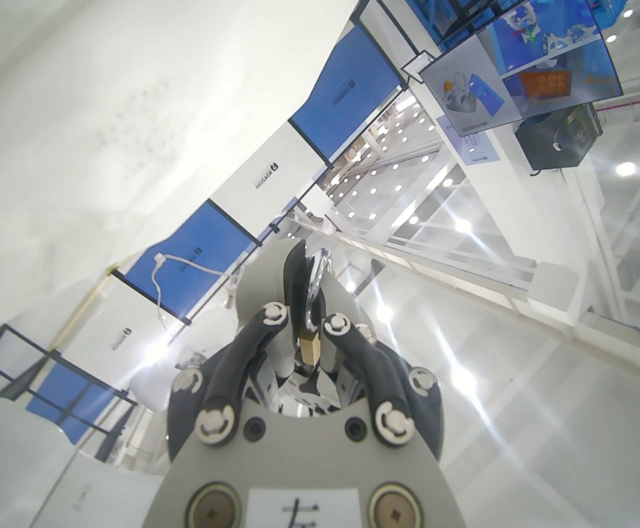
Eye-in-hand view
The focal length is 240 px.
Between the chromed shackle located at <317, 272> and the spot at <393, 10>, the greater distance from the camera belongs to the spot at <393, 10>.
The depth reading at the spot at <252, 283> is 0.1 metres.
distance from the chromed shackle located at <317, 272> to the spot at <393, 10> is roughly 3.7 metres
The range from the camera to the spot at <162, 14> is 0.1 metres.
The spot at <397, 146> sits 5.7 metres from the camera.
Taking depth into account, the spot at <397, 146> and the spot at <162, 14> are 6.6 metres apart.
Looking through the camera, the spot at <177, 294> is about 3.3 metres away.
